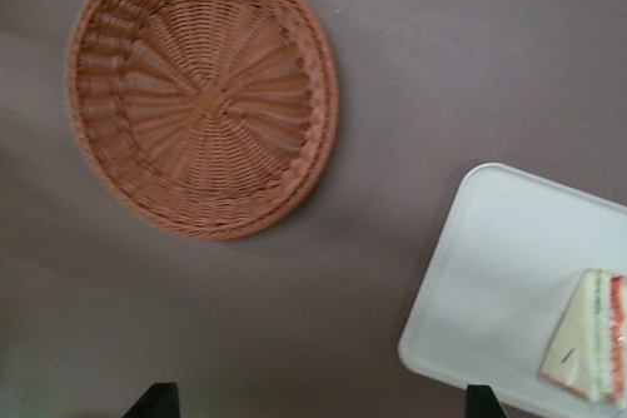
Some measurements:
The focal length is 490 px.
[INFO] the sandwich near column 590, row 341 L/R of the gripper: right
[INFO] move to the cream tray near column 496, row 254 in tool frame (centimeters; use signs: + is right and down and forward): 16.6, 3.5, 38.5
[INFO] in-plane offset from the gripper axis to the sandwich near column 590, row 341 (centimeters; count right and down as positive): 25.0, 11.3
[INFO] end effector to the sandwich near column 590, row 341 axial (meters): 0.322
